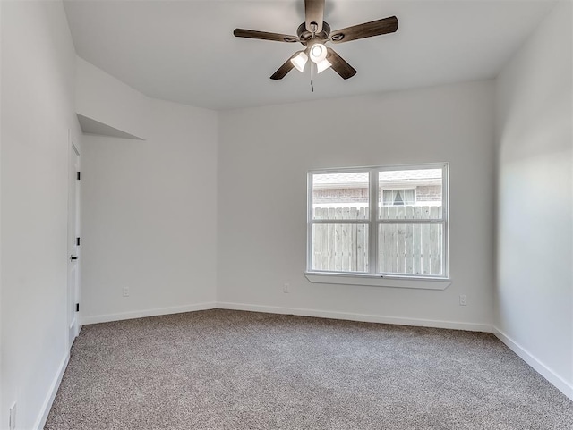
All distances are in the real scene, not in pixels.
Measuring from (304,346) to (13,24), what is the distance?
3067 millimetres

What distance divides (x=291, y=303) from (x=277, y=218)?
1.14m

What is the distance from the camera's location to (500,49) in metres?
2.96

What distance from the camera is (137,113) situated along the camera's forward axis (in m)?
3.94

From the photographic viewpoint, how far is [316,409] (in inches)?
80.7

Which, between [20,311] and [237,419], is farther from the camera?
[237,419]

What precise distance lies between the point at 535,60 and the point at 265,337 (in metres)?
3.55

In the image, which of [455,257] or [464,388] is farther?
[455,257]

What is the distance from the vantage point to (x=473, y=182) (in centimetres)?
360

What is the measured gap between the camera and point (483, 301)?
357cm

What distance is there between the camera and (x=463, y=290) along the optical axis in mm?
3627

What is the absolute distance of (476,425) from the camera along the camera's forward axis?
1.90 m

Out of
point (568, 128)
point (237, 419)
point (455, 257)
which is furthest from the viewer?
point (455, 257)

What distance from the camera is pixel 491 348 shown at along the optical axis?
3082 millimetres

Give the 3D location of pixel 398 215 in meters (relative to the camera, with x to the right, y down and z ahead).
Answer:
(1.37, 0.01, 3.92)

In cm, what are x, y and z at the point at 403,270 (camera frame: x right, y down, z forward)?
(141, 67, 387)

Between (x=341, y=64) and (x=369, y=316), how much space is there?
2.85 m

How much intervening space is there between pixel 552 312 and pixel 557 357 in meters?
0.32

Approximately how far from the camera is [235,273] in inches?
175

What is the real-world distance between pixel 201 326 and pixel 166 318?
1.99ft

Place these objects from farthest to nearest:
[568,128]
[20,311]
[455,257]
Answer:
[455,257] > [568,128] > [20,311]

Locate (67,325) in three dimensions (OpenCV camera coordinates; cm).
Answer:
(-187, 95, 273)

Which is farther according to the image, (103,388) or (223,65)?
(223,65)
